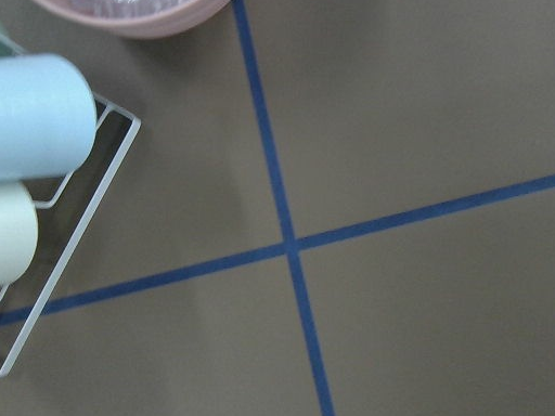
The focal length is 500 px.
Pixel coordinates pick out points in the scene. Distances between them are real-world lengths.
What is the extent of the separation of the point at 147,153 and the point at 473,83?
0.881 feet

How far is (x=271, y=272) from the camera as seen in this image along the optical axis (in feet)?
1.318

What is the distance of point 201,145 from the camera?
0.411m

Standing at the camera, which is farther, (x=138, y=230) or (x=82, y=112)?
(x=138, y=230)

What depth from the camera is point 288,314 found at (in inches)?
15.71

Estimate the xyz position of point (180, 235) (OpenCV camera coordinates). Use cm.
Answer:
(-7.8, 2.2, 40.9)

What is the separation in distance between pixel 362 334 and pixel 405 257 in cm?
6.9

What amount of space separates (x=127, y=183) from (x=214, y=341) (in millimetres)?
145

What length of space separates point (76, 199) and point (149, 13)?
160 millimetres

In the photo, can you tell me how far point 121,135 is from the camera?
41.3cm

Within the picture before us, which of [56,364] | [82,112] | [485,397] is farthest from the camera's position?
[56,364]

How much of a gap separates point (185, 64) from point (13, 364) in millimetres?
279

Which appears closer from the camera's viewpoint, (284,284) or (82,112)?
(82,112)

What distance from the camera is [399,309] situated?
0.393 m

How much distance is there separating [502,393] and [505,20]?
0.295m

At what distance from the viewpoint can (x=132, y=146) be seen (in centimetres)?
41.5

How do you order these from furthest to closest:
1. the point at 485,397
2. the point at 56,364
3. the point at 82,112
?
the point at 56,364 → the point at 485,397 → the point at 82,112

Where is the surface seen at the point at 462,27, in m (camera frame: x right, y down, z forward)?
(0.149, -0.146, 0.400)

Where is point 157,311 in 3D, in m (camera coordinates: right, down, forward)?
(-0.095, 0.082, 0.407)

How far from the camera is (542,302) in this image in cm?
38.5

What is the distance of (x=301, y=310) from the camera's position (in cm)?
39.8

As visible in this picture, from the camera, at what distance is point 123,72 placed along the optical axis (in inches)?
16.48
